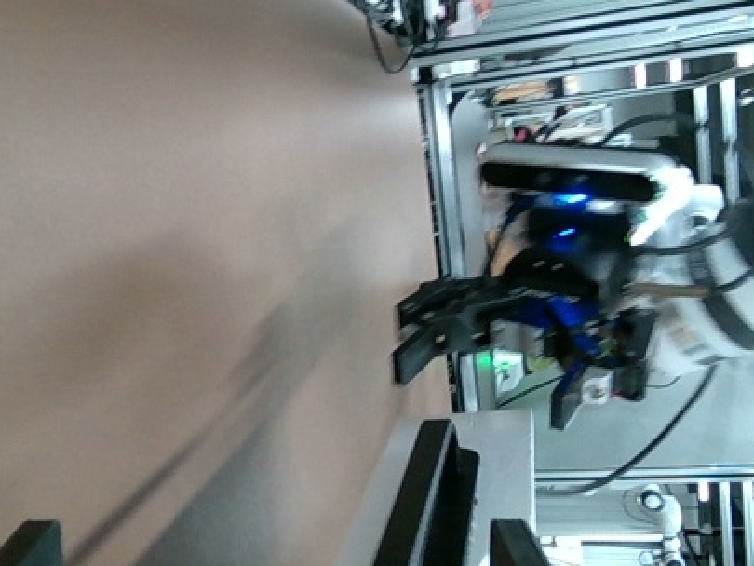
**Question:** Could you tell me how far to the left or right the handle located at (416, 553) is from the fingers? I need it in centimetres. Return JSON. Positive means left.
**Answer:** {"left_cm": -3.8}

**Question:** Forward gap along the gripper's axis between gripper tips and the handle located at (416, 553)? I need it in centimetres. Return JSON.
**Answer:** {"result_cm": 5.2}

